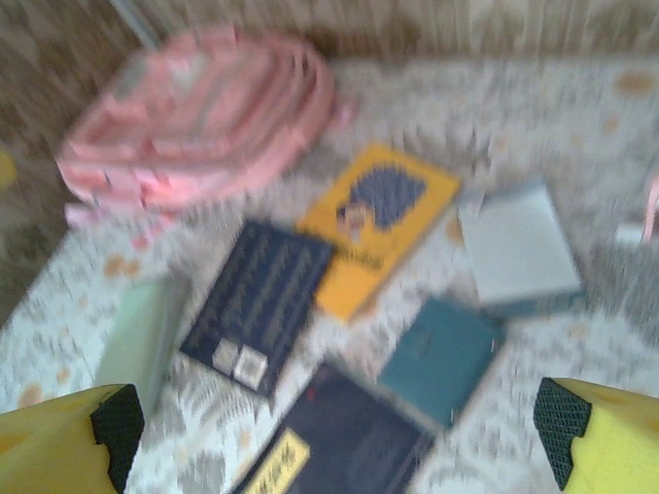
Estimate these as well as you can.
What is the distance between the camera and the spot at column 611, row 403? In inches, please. Around 3.0in.
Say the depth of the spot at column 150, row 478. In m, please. Around 0.426m.
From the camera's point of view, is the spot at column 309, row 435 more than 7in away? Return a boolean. True
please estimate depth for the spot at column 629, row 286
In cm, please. Around 36.6cm.
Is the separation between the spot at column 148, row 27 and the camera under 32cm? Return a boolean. False
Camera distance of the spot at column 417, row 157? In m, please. Around 0.516m.
